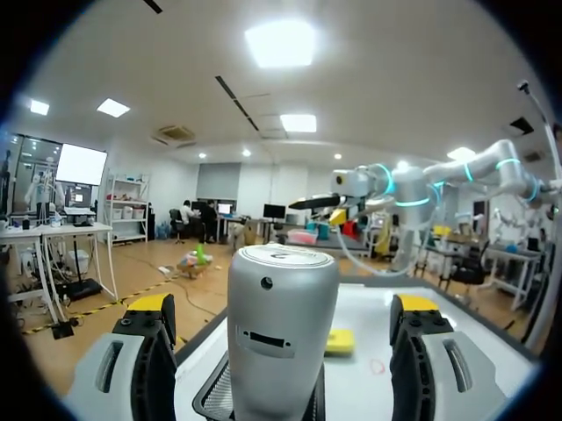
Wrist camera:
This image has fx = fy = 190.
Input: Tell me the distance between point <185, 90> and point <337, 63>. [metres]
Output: I'd say 2.07 metres.
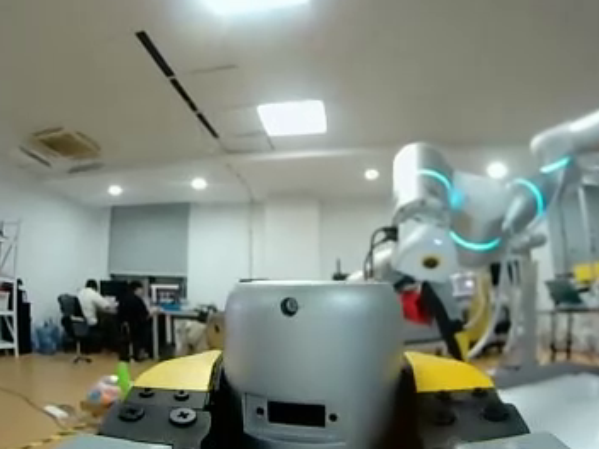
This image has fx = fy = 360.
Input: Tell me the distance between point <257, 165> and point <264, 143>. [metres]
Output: I'd say 0.44 metres.
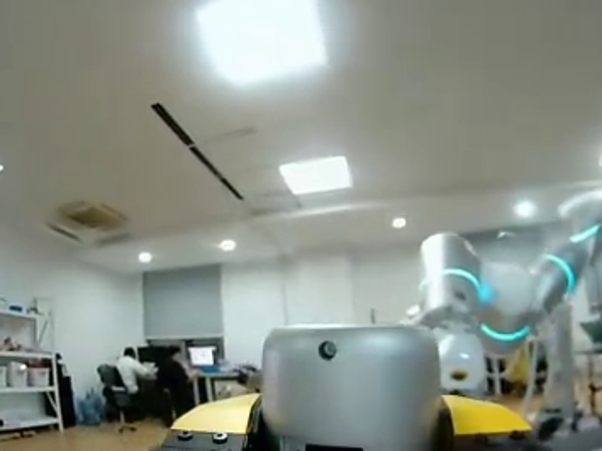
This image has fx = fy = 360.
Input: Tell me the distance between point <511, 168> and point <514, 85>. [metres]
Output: I'd say 1.50 metres.
